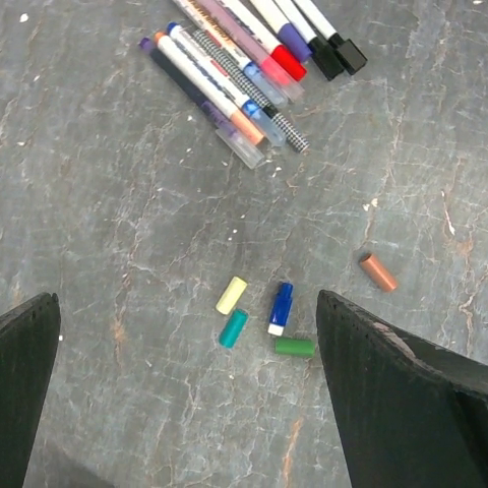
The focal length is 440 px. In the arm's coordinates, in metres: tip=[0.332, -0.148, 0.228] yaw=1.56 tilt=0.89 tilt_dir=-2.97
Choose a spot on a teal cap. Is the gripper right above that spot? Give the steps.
Teal cap: pixel (237, 320)
Where the gripper would land: (247, 263)
Offset right in the image ≈ -0.008 m
Offset up in the image ≈ -0.046 m
Image right, in the arm's axes = (cos(yaw), sin(yaw)) = (cos(1.56), sin(1.56)) = (0.011, 1.000)
Image up, in the arm's axes = (-sin(yaw), cos(yaw)) = (-1.000, 0.011)
Move = offset right × image right + offset up × image up = -0.008 × (0.011, 1.000) + (-0.046) × (-1.000, 0.011) = (0.046, -0.009) m
New position = tip + move = (0.332, -0.148) + (0.046, -0.009) = (0.378, -0.157) m
Distance to move = √(0.046² + (-0.009)²) = 0.047 m
Lined up (within 0.02 m)? 0.047 ≥ 0.02, so no
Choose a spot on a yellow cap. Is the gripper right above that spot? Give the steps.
Yellow cap: pixel (237, 285)
Where the gripper would land: (247, 263)
Offset right in the image ≈ -0.008 m
Offset up in the image ≈ -0.017 m
Image right, in the arm's axes = (cos(yaw), sin(yaw)) = (cos(1.56), sin(1.56)) = (0.011, 1.000)
Image up, in the arm's axes = (-sin(yaw), cos(yaw)) = (-1.000, 0.011)
Move = offset right × image right + offset up × image up = -0.008 × (0.011, 1.000) + (-0.017) × (-1.000, 0.011) = (0.017, -0.008) m
New position = tip + move = (0.332, -0.148) + (0.017, -0.008) = (0.349, -0.156) m
Distance to move = √(0.017² + (-0.008)²) = 0.019 m
Lined up (within 0.02 m)? 0.019 < 0.02, so yes
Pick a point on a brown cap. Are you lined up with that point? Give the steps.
Brown cap: pixel (369, 263)
Where the gripper would land: (247, 263)
Offset right in the image ≈ 0.093 m
Offset up in the image ≈ 0.001 m
Image right, in the arm's axes = (cos(yaw), sin(yaw)) = (cos(1.56), sin(1.56)) = (0.011, 1.000)
Image up, in the arm's axes = (-sin(yaw), cos(yaw)) = (-1.000, 0.011)
Move = offset right × image right + offset up × image up = 0.093 × (0.011, 1.000) + 0.001 × (-1.000, 0.011) = (0.000, 0.093) m
New position = tip + move = (0.332, -0.148) + (0.000, 0.093) = (0.332, -0.055) m
Distance to move = √(0.000² + 0.093²) = 0.093 m
Lined up (within 0.02 m)? 0.093 ≥ 0.02, so no
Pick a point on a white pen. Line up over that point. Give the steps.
White pen: pixel (198, 56)
Where the gripper would land: (247, 263)
Offset right in the image ≈ -0.036 m
Offset up in the image ≈ 0.166 m
Image right, in the arm's axes = (cos(yaw), sin(yaw)) = (cos(1.56), sin(1.56)) = (0.011, 1.000)
Image up, in the arm's axes = (-sin(yaw), cos(yaw)) = (-1.000, 0.011)
Move = offset right × image right + offset up × image up = -0.036 × (0.011, 1.000) + 0.166 × (-1.000, 0.011) = (-0.166, -0.034) m
New position = tip + move = (0.332, -0.148) + (-0.166, -0.034) = (0.166, -0.182) m
Distance to move = √((-0.166)² + (-0.034)²) = 0.169 m
Lined up before moving (within 0.02 m)? 0.169 ≥ 0.02, so no
